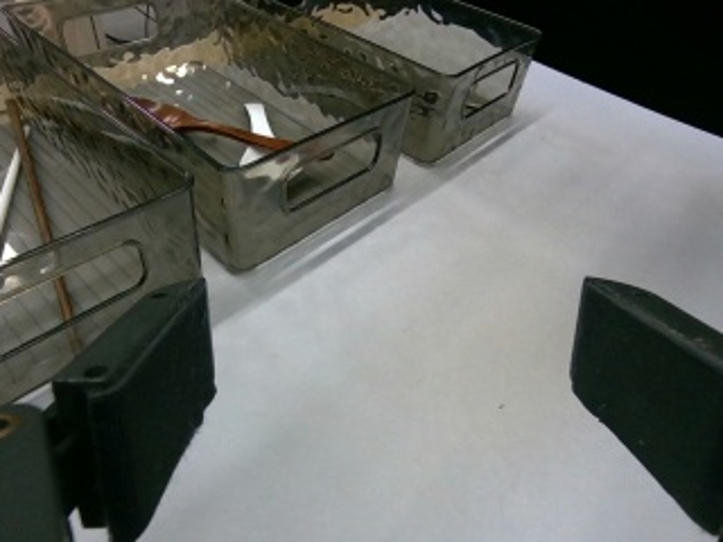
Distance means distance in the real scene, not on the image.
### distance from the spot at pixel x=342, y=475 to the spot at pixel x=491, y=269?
approximately 7 in

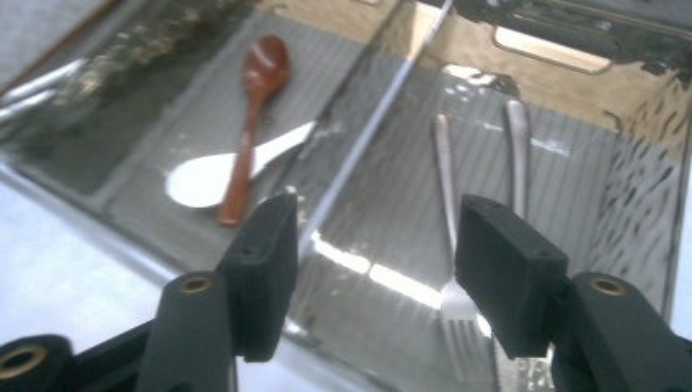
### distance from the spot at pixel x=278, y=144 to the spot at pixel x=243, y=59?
approximately 4 in

